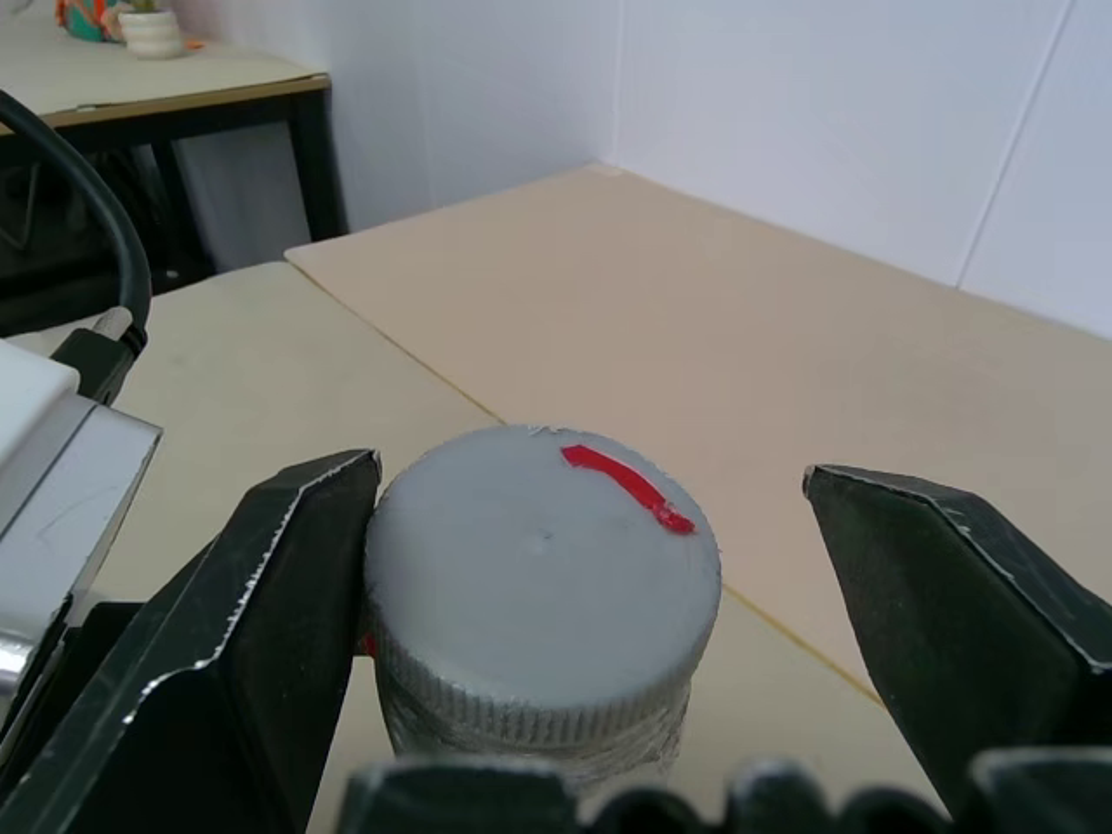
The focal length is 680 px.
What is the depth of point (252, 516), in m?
0.068
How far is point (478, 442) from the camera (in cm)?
9.5
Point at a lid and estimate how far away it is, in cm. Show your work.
Location: (542, 563)
Edges: (365, 566), (708, 640)
Apparent size = √((708 - 365)² + (640 - 566)²) = 351 px
Real size ≈ 4.1 cm
Depth = focal length × real size / apparent size = 680 × 4.1 / 351 = 7.9 cm
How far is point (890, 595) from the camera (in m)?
0.079
